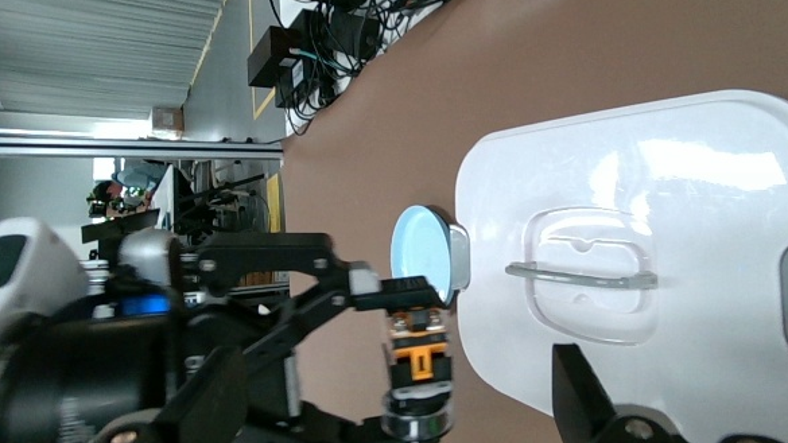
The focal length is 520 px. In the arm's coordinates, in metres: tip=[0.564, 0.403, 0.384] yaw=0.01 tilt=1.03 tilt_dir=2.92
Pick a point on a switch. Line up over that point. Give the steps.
Switch: pixel (423, 358)
Going straight down, the gripper lands at: (759, 286)
Offset right in the picture: about -0.063 m
Offset up in the picture: about -0.024 m
Picture right, in the arm's axes = (cos(yaw), sin(yaw)) = (cos(0.01), sin(0.01)) = (1.000, 0.010)
Picture up, in the arm's axes = (-sin(yaw), cos(yaw)) = (-0.010, 1.000)
Move = offset right * picture right + offset up * picture up = -0.063 * (1.000, 0.010) + (-0.024) * (-0.010, 1.000) = (-0.063, -0.025) m
Goal = tip + move = (0.564, 0.403) + (-0.063, -0.025) = (0.501, 0.378) m
Length of the move = sqrt((-0.063)^2 + (-0.025)^2) = 0.068 m
Lined up before the move (within 0.02 m)? 0.068 >= 0.02, so no
